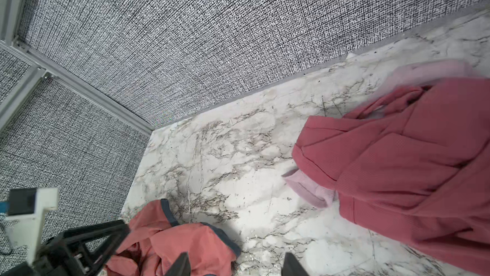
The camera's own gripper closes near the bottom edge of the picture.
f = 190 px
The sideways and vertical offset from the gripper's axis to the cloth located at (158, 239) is 17 centimetres left and 25 centimetres down.
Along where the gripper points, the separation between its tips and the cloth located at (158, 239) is 23 centimetres.
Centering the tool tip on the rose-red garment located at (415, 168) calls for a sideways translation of 19 centimetres right.
